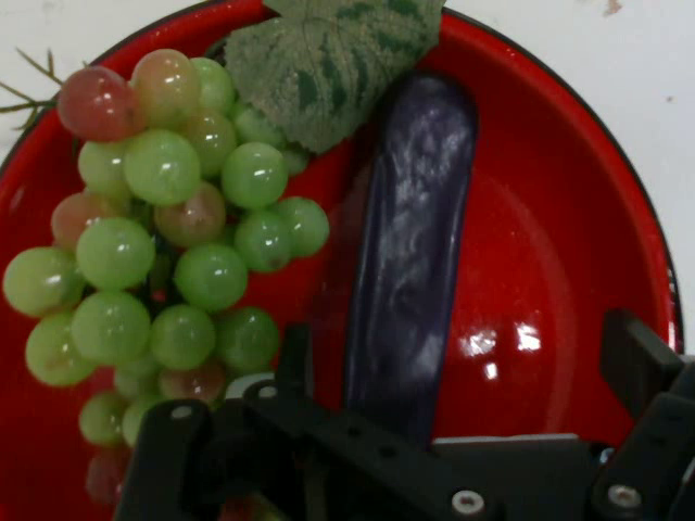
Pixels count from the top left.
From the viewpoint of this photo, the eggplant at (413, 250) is 0.204 m away.
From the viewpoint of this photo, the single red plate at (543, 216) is 0.238 m away.
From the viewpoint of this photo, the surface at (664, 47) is 0.246 m away.
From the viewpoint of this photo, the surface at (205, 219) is 0.186 m away.
